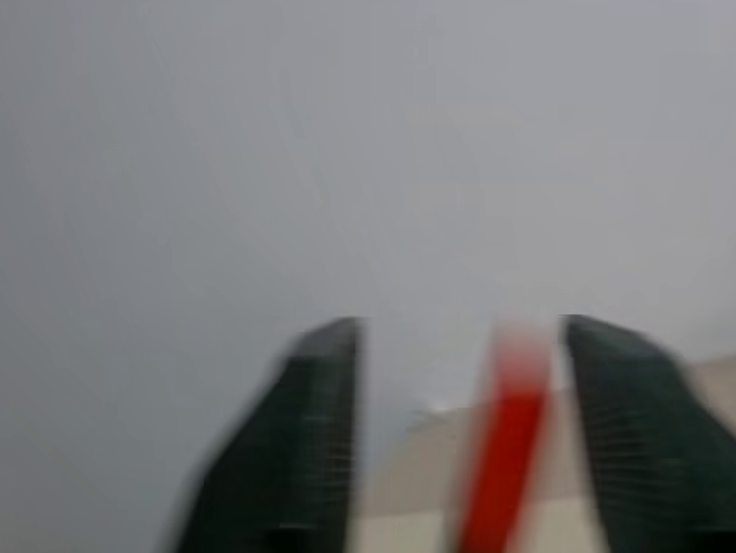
Does the gap between the lens and the red-tipped marker @ (x=499, y=477) exceed 20 centimetres? Answer: No.
Work out how far the point at (x=105, y=22) is from the point at (x=82, y=138). Answer: Roughly 14.5 centimetres.
Determine the distance from the red-tipped marker @ (x=499, y=477) to the point at (x=117, y=19). Answer: Roughly 84.8 centimetres.
Tell me the distance from the viewpoint to the point at (x=105, y=22). Answer: Roughly 79.1 centimetres.
Estimate depth: the point at (x=157, y=169). Answer: Roughly 78.8 centimetres.
In this picture, how far from the camera is the point at (x=103, y=94)? Answer: Roughly 79.5 centimetres.
What's the depth of the point at (x=43, y=176) in this frame? Answer: Roughly 82.9 centimetres.
